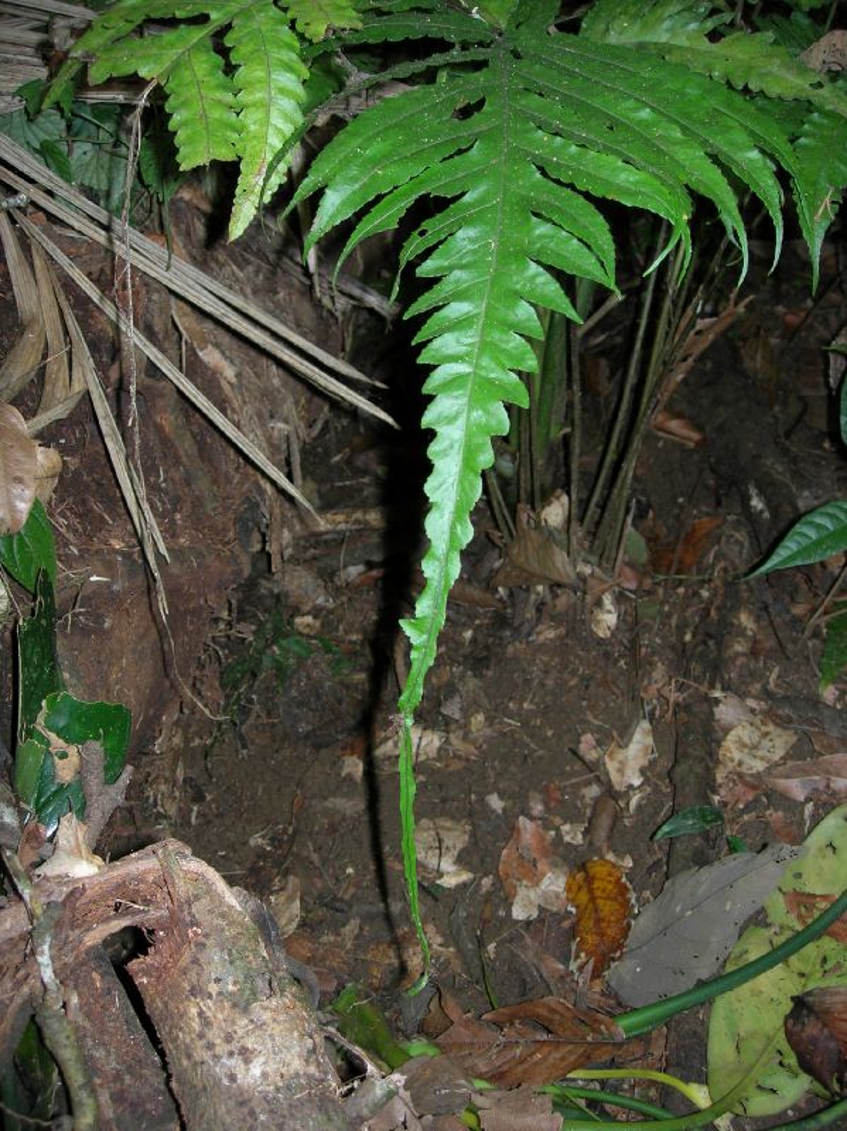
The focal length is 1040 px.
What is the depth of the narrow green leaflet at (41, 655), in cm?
48.3
